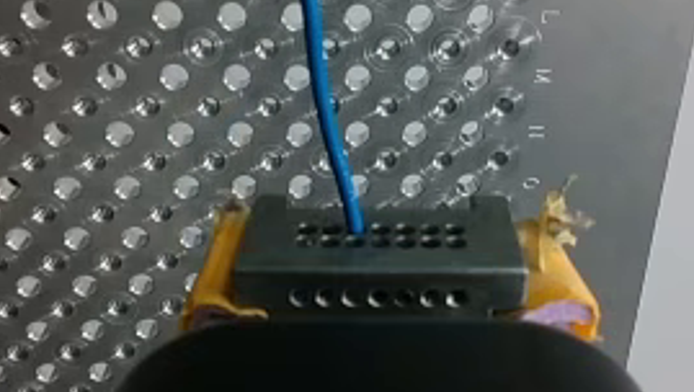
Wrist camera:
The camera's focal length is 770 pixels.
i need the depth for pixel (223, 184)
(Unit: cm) Roughly 30.8 cm.
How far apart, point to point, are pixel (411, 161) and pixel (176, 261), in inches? Roughly 4.1 in.
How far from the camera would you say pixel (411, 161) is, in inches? Roughly 12.0 in.
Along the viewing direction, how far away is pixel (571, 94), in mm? Roughly 294 mm.
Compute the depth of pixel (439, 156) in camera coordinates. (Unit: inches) Roughly 12.0 in.
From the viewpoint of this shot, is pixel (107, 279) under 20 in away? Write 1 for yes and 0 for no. 1
